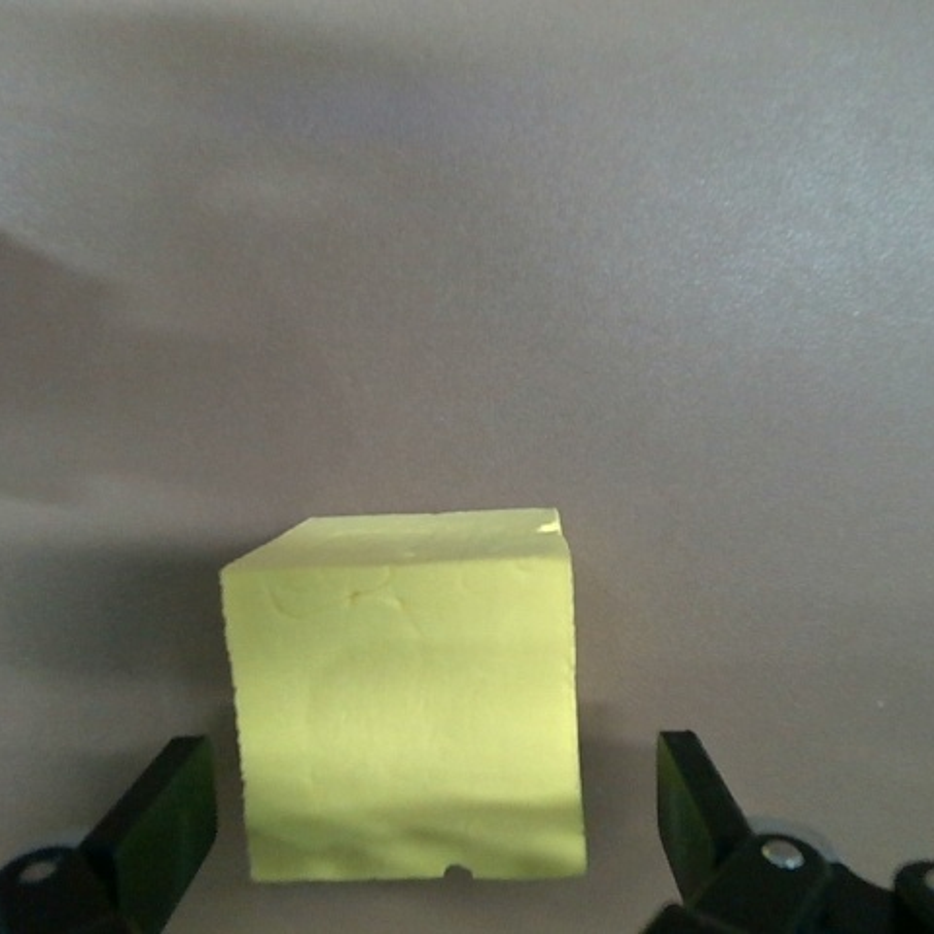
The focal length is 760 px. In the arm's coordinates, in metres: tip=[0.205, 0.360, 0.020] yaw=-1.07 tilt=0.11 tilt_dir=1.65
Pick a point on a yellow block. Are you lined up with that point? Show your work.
Yellow block: at (409, 689)
Where the gripper would land: (437, 744)
Gap right in the picture: about 0.002 m
Gap up in the picture: about 0.026 m
Picture right, in the arm's axes = (cos(yaw), sin(yaw)) = (cos(-1.07), sin(-1.07)) = (0.480, -0.877)
Picture up, in the arm's axes = (-sin(yaw), cos(yaw)) = (0.877, 0.480)
Move = gap right * picture right + gap up * picture up = 0.002 * (0.480, -0.877) + 0.026 * (0.877, 0.480) = (0.024, 0.011) m
New position = tip + move = (0.205, 0.360) + (0.024, 0.011) = (0.229, 0.371) m
Distance to move = sqrt(0.024^2 + 0.011^2) = 0.026 m
Lined up (within 0.02 m)? 0.026 >= 0.02, so no
